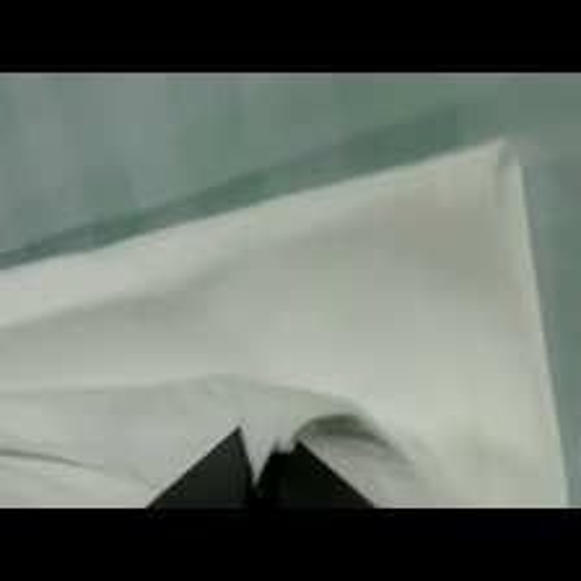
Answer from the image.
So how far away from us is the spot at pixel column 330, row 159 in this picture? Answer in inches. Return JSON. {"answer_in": 8.7}
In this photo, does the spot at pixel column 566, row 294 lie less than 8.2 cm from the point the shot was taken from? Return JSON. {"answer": false}
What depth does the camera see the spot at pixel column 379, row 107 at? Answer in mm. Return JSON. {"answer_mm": 204}
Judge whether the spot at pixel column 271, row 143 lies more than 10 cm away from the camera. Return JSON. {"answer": true}
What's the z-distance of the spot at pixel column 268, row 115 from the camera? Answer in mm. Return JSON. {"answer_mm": 234}
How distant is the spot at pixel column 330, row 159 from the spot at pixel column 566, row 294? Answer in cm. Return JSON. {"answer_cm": 9.3}
